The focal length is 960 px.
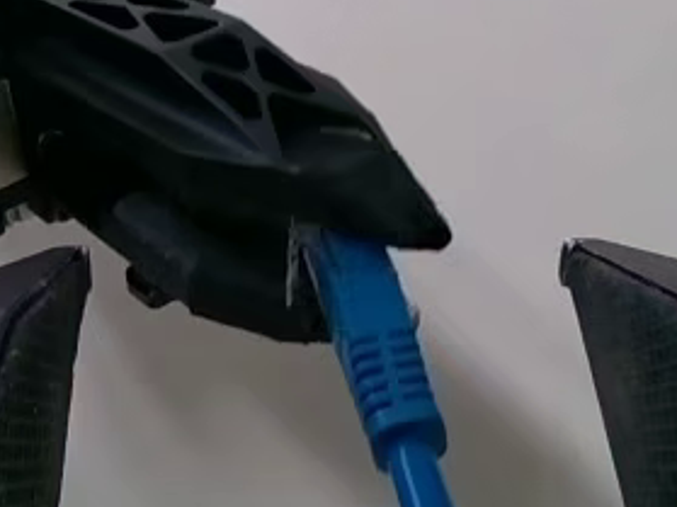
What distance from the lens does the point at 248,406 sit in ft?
0.761

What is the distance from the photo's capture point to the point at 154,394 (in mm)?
240

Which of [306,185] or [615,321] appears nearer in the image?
[615,321]

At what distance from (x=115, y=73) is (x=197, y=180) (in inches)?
0.97

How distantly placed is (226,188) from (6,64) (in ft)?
0.166

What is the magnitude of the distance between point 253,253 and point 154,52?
0.032 m

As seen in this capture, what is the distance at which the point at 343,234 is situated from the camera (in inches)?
4.86

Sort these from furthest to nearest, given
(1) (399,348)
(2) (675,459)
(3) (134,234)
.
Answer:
1. (3) (134,234)
2. (1) (399,348)
3. (2) (675,459)

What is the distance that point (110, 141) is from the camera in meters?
0.143

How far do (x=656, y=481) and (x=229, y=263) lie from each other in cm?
6.8

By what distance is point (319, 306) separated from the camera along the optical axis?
12.8 cm

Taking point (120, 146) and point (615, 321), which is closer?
point (615, 321)

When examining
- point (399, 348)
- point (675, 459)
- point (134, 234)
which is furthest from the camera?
point (134, 234)

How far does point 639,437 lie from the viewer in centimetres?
9.0

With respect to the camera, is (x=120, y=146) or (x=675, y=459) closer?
(x=675, y=459)

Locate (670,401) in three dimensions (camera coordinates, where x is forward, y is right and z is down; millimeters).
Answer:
(83, 27, 12)

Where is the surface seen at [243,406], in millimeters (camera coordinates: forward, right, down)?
(232, -23, 37)

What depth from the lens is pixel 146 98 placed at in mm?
137

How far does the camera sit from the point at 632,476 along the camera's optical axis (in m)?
0.091

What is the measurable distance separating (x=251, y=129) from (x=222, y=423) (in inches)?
4.75

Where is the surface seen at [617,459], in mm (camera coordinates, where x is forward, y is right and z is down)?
(96, 26, 19)

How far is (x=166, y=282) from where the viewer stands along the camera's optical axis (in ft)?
0.476
